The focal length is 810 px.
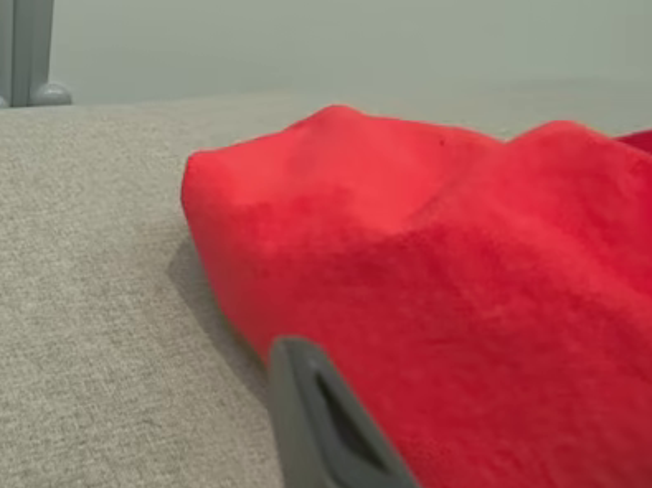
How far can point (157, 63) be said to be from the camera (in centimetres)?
76.6

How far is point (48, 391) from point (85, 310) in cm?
3.9

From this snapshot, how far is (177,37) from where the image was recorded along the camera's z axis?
76.4cm

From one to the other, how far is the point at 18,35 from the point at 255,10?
235 mm

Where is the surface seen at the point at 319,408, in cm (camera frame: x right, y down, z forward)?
(-0.1, 1.9, 9.8)

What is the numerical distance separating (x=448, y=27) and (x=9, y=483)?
0.825m

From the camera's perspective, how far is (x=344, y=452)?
0.092 m

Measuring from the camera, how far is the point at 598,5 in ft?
3.394

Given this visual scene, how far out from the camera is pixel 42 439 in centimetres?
20.8

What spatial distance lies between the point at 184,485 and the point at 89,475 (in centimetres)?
2.6

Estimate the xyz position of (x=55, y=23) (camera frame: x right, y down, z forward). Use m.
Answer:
(-0.231, -0.195, 0.687)

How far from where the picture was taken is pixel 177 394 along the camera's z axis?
0.780 ft

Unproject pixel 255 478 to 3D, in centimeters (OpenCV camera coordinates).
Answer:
(-1.9, 6.4, 22.1)

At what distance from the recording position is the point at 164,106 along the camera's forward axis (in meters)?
0.400

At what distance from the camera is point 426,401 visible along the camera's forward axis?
22.7 centimetres

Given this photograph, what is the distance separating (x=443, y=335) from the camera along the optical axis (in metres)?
0.229
